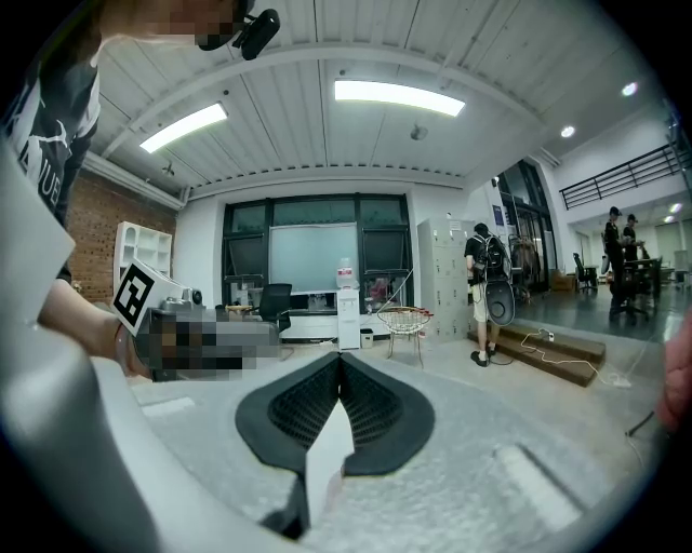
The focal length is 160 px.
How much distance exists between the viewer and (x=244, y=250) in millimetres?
2828

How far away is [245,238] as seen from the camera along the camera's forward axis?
9.228 feet

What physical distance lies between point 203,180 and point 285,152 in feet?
5.798

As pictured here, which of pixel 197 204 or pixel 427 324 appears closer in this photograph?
pixel 427 324

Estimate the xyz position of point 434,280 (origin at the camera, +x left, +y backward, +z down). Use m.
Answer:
(-1.271, -2.114, 0.113)

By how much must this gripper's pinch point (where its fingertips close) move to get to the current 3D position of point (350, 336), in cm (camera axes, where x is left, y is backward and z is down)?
(-11.0, -205.6, 83.6)

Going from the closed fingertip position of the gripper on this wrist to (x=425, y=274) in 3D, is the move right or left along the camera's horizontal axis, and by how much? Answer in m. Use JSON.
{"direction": "right", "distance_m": 1.273}

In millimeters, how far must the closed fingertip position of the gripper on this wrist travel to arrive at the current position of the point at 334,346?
2452

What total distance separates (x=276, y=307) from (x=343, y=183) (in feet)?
7.413

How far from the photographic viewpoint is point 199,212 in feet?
8.089

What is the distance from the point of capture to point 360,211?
115.14 inches

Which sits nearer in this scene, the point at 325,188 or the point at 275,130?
the point at 275,130

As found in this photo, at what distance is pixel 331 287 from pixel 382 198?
1.963m

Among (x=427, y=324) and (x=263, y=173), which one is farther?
(x=263, y=173)

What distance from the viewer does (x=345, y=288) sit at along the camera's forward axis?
2.261m

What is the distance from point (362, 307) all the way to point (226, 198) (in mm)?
3287

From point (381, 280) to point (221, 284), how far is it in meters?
3.004

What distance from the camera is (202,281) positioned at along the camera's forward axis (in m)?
2.411

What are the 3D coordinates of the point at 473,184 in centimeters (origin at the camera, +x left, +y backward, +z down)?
(-245.7, -239.0, -167.3)

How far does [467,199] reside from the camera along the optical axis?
2654 millimetres

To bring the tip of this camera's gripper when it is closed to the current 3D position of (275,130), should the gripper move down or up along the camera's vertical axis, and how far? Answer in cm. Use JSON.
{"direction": "up", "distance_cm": 184.8}

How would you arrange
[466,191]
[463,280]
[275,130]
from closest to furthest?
[275,130] < [463,280] < [466,191]

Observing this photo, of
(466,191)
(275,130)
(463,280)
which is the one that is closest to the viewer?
(275,130)

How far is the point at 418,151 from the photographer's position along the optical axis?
2041mm

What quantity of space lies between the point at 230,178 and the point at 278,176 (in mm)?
965

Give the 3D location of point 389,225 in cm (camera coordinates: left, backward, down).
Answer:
(-85.3, -287.9, -86.8)

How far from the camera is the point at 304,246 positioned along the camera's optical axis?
2.872m
